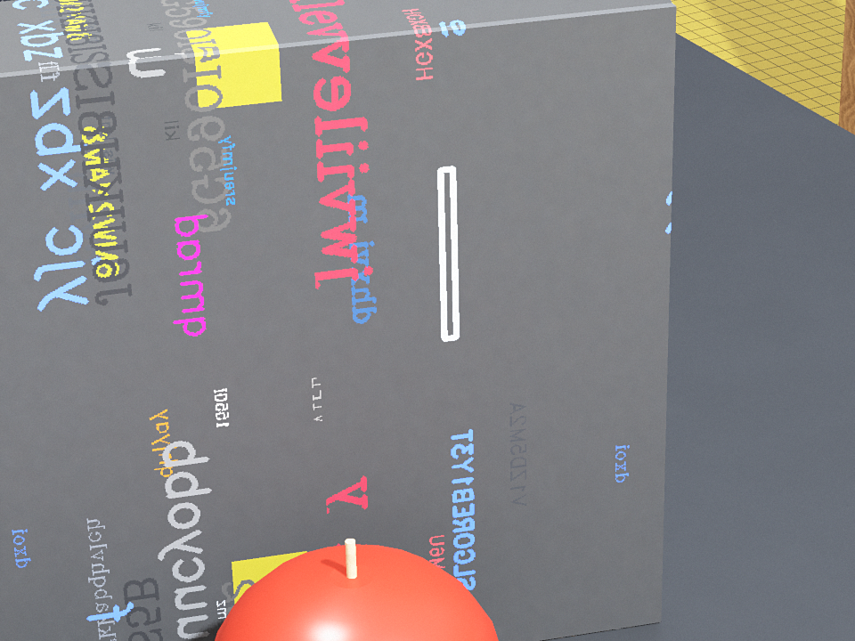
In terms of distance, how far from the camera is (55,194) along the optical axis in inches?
23.77

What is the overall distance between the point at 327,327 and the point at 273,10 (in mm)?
83

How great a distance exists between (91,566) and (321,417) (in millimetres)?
74

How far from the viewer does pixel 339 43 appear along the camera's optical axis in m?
0.603

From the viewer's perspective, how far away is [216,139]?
60.7cm

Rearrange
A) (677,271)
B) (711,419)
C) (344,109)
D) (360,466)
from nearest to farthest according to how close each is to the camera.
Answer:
1. (344,109)
2. (360,466)
3. (711,419)
4. (677,271)

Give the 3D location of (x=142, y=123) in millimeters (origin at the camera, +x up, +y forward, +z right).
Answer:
(48, 600, -70)

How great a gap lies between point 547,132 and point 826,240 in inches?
12.76

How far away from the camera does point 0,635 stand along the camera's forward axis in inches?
25.88

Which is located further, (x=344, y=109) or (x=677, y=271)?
(x=677, y=271)

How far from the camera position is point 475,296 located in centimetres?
64.3

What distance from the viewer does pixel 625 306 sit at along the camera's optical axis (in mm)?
655

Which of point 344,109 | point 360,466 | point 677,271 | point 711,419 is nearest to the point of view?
point 344,109

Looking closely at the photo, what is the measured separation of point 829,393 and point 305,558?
0.266 m

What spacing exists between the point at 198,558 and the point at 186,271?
0.086 m

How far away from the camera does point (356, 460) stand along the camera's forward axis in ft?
2.159

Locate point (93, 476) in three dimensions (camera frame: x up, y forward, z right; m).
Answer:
(-0.041, 0.642, -0.087)

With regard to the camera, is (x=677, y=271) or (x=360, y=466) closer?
(x=360, y=466)

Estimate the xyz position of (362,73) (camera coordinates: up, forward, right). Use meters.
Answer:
(0.061, 0.608, -0.016)

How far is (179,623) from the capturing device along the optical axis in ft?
2.194

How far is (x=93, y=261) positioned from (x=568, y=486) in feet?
0.495

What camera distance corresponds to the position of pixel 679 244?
3.042 ft

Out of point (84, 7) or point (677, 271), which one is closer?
point (84, 7)
